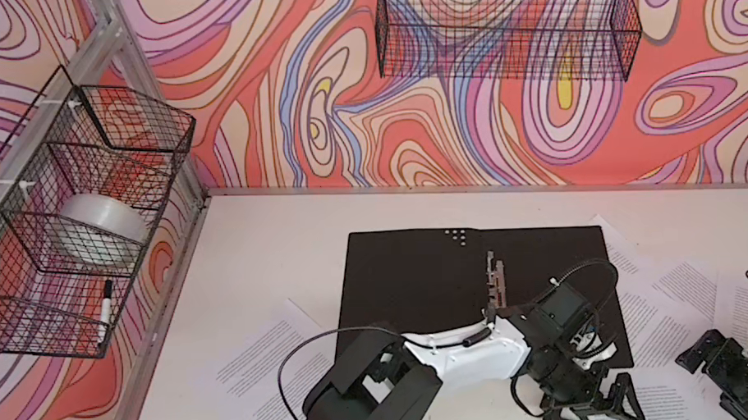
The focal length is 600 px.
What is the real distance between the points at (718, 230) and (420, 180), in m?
0.608
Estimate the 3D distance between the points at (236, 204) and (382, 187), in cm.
30.3
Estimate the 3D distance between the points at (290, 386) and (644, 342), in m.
0.585
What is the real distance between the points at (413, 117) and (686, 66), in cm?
50.7
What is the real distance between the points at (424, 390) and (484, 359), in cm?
12.5
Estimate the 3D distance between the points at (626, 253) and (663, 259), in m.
0.069
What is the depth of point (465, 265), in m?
1.114
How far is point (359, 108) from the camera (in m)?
1.133
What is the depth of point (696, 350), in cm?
82.4
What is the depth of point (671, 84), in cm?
110.9
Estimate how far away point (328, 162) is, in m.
1.221
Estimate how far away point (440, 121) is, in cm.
116.1
